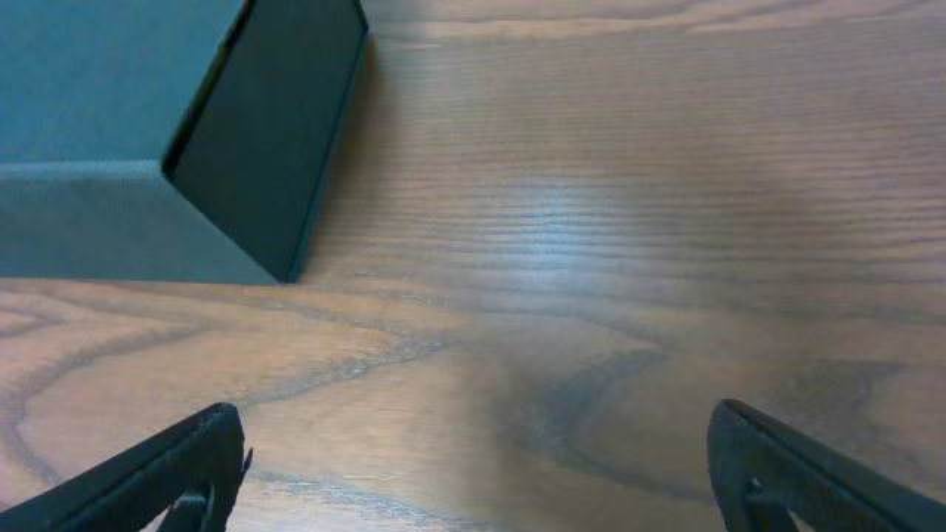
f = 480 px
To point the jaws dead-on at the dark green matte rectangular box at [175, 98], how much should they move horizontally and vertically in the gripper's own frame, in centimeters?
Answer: In the end effector's frame, pointing the fingers straight at the dark green matte rectangular box at [175, 98] calls for a shift of 9.6 cm to the left and 5.6 cm up.
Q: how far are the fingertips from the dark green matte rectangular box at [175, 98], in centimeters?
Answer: The dark green matte rectangular box at [175, 98] sits 14.4 cm from the gripper's fingertips.
